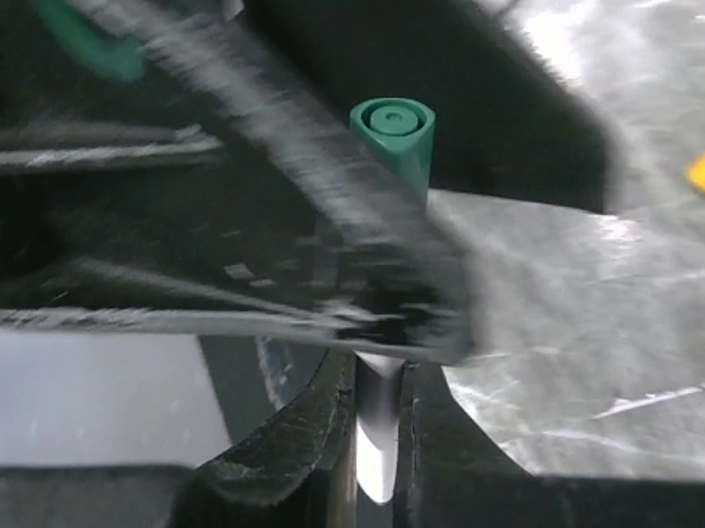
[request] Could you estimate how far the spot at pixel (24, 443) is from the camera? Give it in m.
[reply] 0.580m
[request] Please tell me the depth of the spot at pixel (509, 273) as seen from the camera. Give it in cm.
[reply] 27.3cm
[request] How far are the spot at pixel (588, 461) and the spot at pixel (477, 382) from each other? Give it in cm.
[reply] 5.9cm
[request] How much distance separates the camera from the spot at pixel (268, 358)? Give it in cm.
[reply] 36.9cm
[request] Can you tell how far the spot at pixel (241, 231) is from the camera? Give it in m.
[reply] 0.077m
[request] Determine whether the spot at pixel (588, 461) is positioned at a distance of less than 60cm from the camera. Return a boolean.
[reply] true
